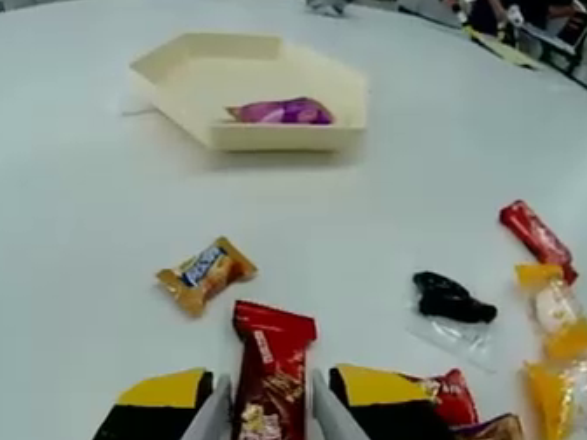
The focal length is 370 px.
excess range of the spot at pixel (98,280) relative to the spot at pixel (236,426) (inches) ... 2.0
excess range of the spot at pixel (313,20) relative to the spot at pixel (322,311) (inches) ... 19.4
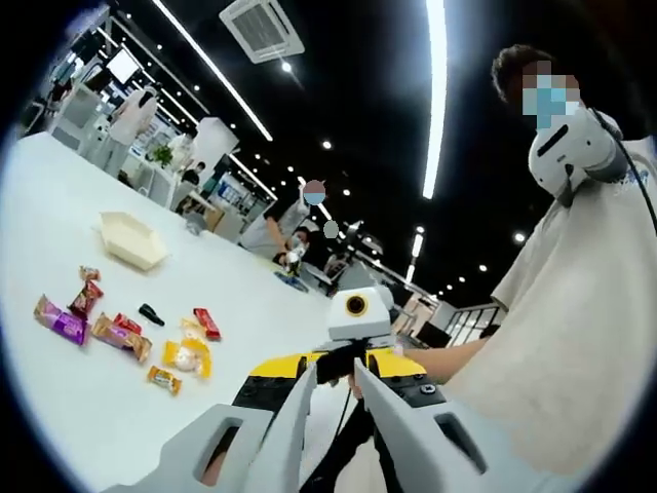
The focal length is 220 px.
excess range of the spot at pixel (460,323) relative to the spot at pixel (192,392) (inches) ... 211.3
